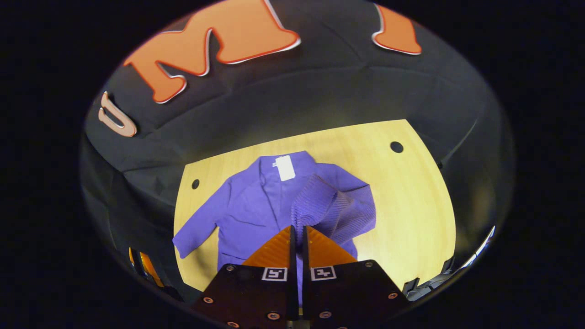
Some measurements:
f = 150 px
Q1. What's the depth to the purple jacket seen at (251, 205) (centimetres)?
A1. Its depth is about 43.6 centimetres.

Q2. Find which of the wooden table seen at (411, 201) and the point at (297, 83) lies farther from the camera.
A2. the wooden table seen at (411, 201)

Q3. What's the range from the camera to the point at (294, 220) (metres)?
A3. About 0.148 metres.

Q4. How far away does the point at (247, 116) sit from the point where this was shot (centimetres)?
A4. It's about 38.4 centimetres away.

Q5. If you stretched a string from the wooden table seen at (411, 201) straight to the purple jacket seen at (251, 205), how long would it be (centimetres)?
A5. It's about 50.8 centimetres.

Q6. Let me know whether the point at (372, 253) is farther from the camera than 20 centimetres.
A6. yes

